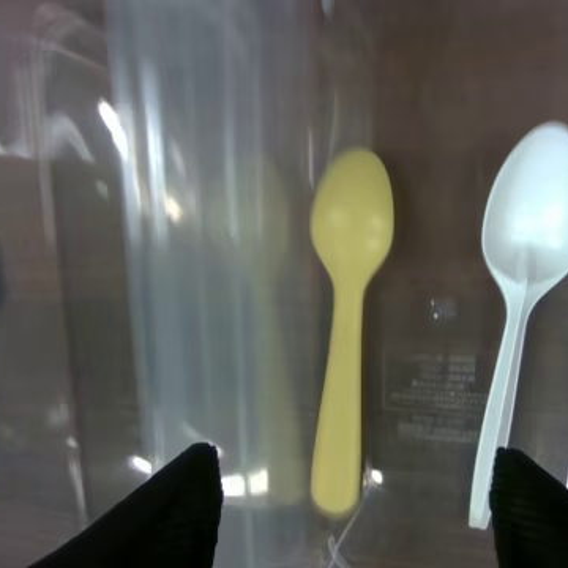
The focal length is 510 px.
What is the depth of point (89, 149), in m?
0.235
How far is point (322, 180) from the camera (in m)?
0.206
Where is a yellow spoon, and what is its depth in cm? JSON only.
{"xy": [354, 210], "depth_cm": 19.8}
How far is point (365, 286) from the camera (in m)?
0.209
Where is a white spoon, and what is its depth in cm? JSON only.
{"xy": [537, 220], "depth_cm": 18.4}
